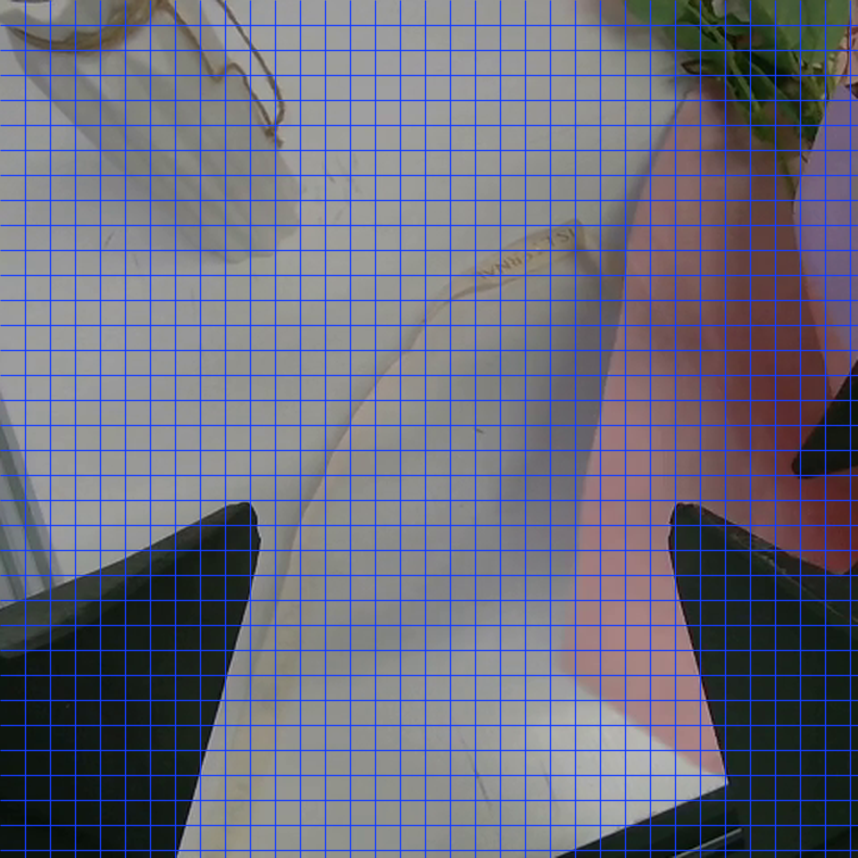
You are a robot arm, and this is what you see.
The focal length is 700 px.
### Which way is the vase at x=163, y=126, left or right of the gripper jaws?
left

